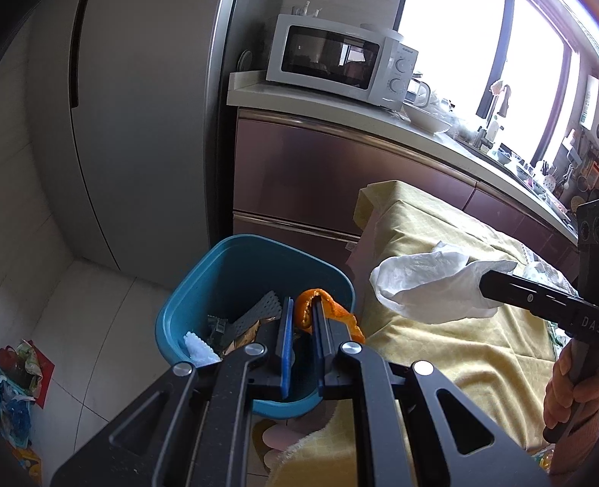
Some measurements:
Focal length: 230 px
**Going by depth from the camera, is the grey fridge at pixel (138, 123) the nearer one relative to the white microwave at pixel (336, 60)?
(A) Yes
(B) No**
A

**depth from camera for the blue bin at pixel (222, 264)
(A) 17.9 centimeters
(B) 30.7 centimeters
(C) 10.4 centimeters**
B

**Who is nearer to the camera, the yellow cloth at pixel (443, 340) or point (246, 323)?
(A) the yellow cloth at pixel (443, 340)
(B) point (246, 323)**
A

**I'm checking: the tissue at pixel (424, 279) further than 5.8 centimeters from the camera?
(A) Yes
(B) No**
A

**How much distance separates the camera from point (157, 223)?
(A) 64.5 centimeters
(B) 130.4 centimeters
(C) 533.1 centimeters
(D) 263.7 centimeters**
A

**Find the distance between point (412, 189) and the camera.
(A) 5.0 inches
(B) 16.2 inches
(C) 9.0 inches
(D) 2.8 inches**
B

